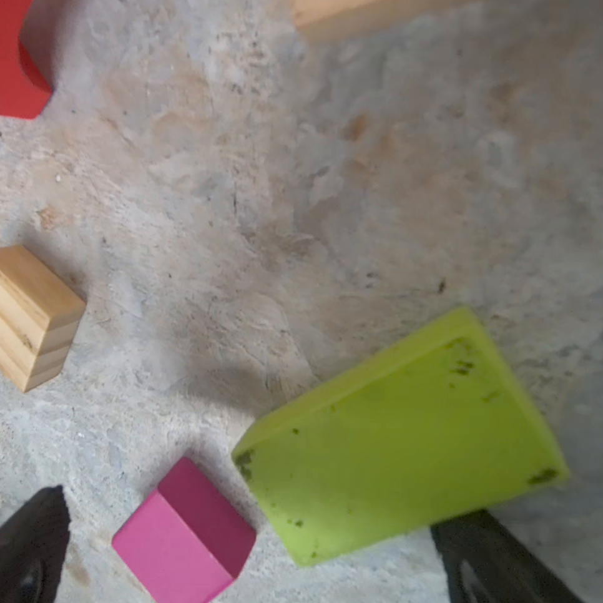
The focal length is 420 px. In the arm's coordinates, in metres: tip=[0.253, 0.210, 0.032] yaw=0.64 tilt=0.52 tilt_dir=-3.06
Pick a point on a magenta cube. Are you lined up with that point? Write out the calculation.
Magenta cube: at (184, 544)
Going straight down, the gripper lands at: (247, 507)
Offset right in the picture ≈ -0.019 m
Offset up in the picture ≈ -0.019 m
Picture right, in the arm's axes = (cos(yaw), sin(yaw)) = (cos(0.64), sin(0.64)) = (0.802, 0.597)
Picture up, in the arm's axes = (-sin(yaw), cos(yaw)) = (-0.597, 0.802)
Move = offset right × picture right + offset up × picture up = -0.019 × (0.802, 0.597) + (-0.019) × (-0.597, 0.802) = (-0.004, -0.027) m
Target = tip + move = (0.253, 0.210) + (-0.004, -0.027) = (0.249, 0.183) m
Length of the move = √((-0.004)² + (-0.027)²) = 0.027 m
Lined up (within 0.02 m)? 0.027 ≥ 0.02, so no
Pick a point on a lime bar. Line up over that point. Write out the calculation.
Lime bar: at (421, 439)
Going straight down, the gripper lands at: (247, 507)
Offset right in the picture ≈ 0.035 m
Offset up in the picture ≈ 0.024 m
Picture right, in the arm's axes = (cos(yaw), sin(yaw)) = (cos(0.64), sin(0.64)) = (0.802, 0.597)
Picture up, in the arm's axes = (-sin(yaw), cos(yaw)) = (-0.597, 0.802)
Move = offset right × picture right + offset up × picture up = 0.035 × (0.802, 0.597) + 0.024 × (-0.597, 0.802) = (0.014, 0.040) m
Target = tip + move = (0.253, 0.210) + (0.014, 0.040) = (0.267, 0.250) m
Length of the move = √(0.014² + 0.040²) = 0.042 m
Lined up before moving (within 0.02 m)? 0.042 ≥ 0.02, so no
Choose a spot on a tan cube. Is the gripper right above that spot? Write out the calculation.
Tan cube: at (26, 309)
Going straight down, the gripper lands at: (247, 507)
Offset right in the picture ≈ -0.069 m
Offset up in the picture ≈ 0.035 m
Picture right, in the arm's axes = (cos(yaw), sin(yaw)) = (cos(0.64), sin(0.64)) = (0.802, 0.597)
Picture up, in the arm's axes = (-sin(yaw), cos(yaw)) = (-0.597, 0.802)
Move = offset right × picture right + offset up × picture up = -0.069 × (0.802, 0.597) + 0.035 × (-0.597, 0.802) = (-0.076, -0.013) m
Target = tip + move = (0.253, 0.210) + (-0.076, -0.013) = (0.177, 0.197) m
Length of the move = √((-0.076)² + (-0.013)²) = 0.077 m
Lined up (within 0.02 m)? 0.077 ≥ 0.02, so no
